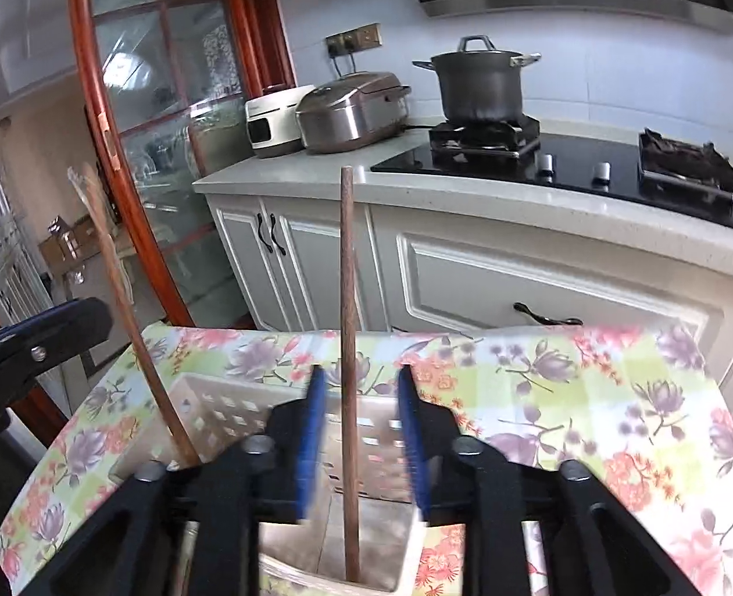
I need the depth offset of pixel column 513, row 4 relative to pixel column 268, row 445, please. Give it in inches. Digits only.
21.8
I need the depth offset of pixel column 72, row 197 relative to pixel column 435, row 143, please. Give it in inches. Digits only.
124.7
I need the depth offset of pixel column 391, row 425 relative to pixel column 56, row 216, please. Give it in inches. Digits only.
-140.4
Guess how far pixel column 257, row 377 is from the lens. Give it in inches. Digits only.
15.8
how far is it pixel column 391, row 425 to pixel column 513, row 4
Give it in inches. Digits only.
39.6
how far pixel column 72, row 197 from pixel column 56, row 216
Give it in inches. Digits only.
15.4
